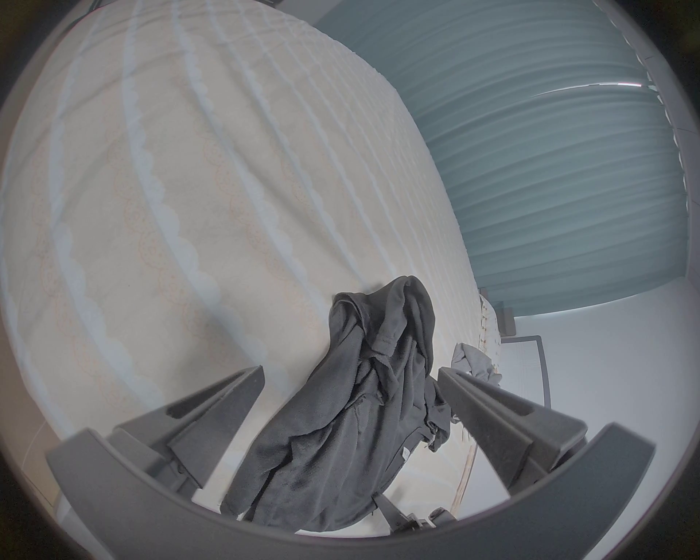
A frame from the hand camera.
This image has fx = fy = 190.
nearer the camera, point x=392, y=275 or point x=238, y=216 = point x=238, y=216
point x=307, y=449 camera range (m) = 0.136
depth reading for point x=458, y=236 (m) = 0.967
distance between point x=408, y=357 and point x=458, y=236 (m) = 0.992
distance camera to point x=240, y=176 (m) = 0.140
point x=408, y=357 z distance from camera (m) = 0.217
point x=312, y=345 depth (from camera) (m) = 0.171
